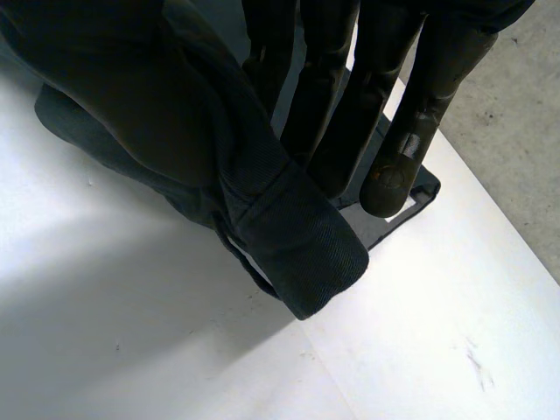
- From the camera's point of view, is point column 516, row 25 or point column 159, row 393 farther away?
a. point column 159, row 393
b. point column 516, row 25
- b
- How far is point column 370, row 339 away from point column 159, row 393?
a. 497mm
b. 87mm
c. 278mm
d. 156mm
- d
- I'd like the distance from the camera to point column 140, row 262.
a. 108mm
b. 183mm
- b
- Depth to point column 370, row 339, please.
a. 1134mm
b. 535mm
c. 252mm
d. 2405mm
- c
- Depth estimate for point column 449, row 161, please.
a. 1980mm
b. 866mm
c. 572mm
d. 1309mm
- c
